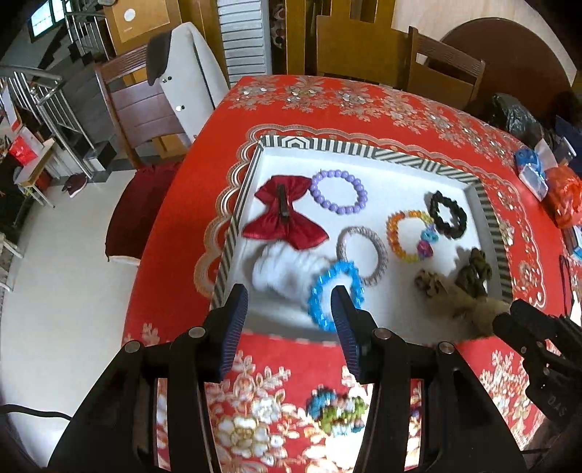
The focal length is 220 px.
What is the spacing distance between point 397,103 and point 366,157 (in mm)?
260

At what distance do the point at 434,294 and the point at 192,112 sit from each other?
2.637 ft

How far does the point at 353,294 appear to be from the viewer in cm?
19.5

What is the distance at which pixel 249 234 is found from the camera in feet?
0.691

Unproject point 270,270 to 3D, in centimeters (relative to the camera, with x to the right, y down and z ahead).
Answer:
(-1.4, 2.5, 17.4)

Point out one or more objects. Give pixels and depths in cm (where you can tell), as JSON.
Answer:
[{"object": "grey bangle", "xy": [362, 255]}, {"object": "orange bead bracelet", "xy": [409, 235]}, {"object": "orange bag", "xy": [564, 197]}, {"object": "red bow", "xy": [284, 215], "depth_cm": 20.9}, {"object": "blue bracelet", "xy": [316, 297]}, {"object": "purple bead bracelet", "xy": [338, 197]}]

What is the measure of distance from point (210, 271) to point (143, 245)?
503 mm

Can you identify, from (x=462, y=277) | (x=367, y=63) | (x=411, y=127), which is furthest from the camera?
(x=367, y=63)

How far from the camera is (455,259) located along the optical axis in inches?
8.47

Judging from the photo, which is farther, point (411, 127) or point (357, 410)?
point (411, 127)

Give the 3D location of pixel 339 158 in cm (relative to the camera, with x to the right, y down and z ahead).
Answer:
(6.6, -10.3, 27.3)

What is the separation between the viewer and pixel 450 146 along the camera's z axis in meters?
0.321

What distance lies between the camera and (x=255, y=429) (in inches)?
5.74

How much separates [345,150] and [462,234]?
18.8 centimetres

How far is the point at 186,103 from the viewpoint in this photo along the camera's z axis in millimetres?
596

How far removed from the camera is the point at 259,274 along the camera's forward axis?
0.572ft

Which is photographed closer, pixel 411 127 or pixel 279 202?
pixel 279 202

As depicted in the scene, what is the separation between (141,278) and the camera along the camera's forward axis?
0.213m
